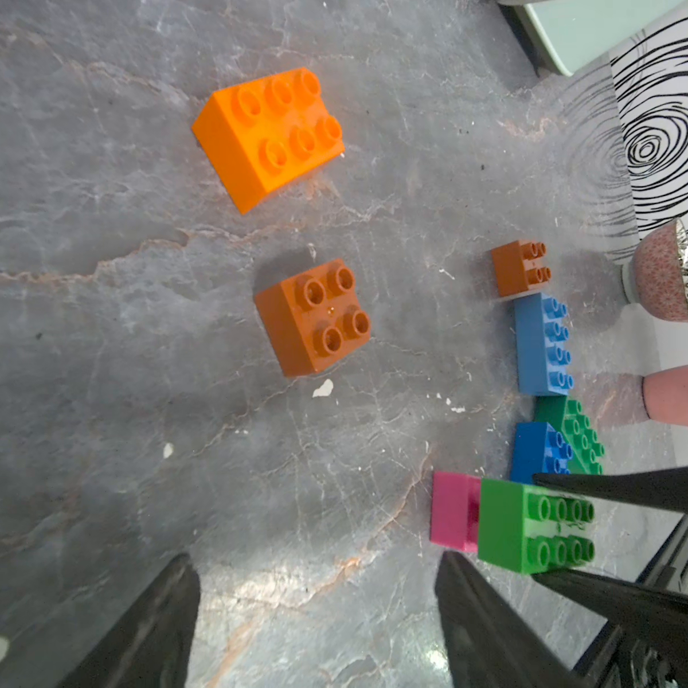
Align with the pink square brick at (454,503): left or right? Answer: right
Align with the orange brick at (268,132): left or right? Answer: left
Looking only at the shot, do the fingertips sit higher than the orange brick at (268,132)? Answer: no
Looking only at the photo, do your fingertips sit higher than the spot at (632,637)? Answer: yes
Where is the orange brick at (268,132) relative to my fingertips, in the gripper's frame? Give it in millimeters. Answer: 16 millimeters left, 90 millimeters up, 86 millimeters forward
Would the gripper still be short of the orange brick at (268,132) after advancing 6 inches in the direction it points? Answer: no
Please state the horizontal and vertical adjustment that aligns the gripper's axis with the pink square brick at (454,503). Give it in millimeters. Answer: 66 millimeters right, 54 millimeters down
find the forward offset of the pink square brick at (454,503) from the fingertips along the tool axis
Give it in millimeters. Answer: 68 millimeters
